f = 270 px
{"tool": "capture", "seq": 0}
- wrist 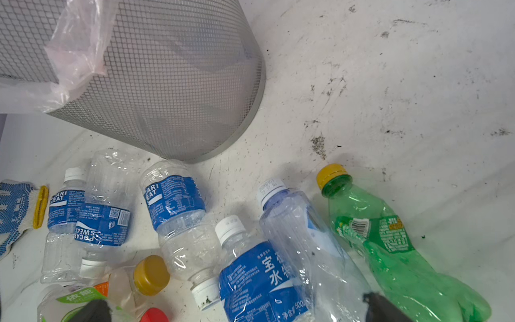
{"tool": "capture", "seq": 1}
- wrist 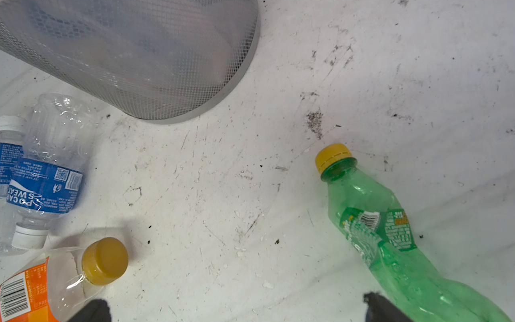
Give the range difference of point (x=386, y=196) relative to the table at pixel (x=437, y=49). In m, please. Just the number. -0.047
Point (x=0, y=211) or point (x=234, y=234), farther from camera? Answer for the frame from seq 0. point (x=0, y=211)
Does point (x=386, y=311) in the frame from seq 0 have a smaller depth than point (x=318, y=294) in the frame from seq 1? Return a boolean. True
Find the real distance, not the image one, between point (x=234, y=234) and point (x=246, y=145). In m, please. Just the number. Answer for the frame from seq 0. 0.114
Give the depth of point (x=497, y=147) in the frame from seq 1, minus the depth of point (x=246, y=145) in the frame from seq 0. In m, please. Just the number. -0.115
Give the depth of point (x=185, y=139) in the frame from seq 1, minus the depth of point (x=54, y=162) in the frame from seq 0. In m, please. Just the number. -0.205
